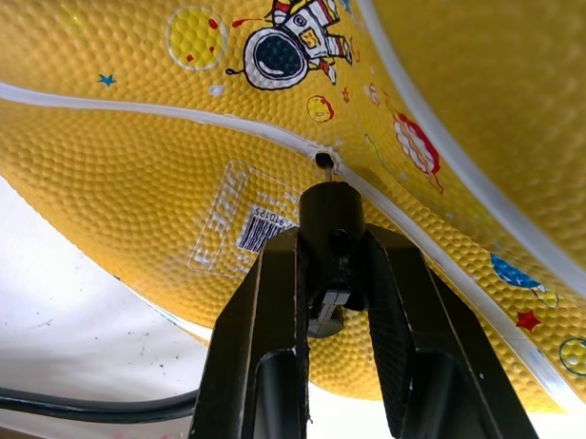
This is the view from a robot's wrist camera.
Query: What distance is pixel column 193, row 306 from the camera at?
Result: It's roughly 0.108 m from the lens.
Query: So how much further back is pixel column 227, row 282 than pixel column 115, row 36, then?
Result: Roughly 0.021 m.
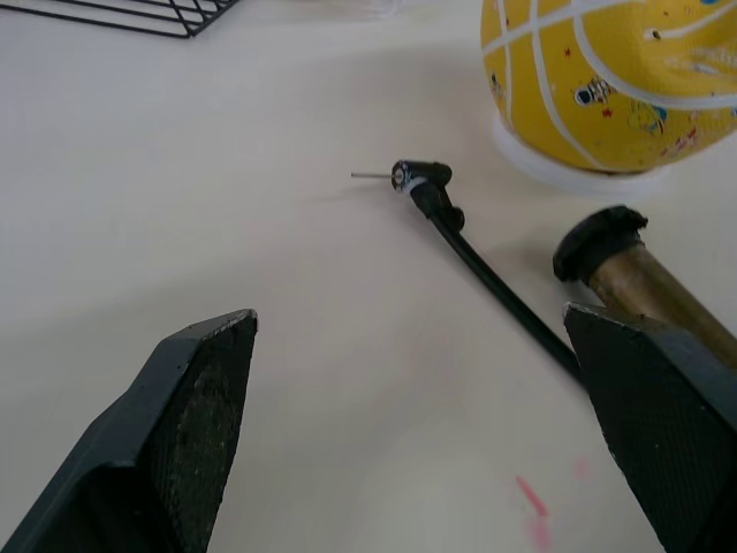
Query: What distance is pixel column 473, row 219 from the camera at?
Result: It's roughly 0.242 m from the lens.
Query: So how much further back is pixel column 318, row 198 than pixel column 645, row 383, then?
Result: Roughly 0.160 m.
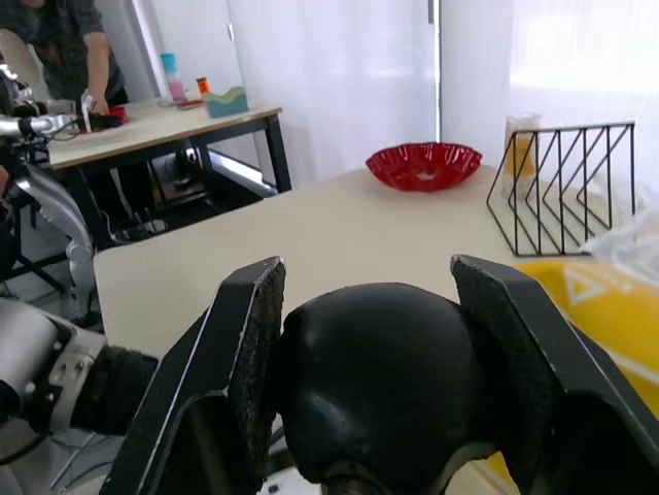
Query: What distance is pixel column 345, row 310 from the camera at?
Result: It's roughly 0.076 m from the lens.
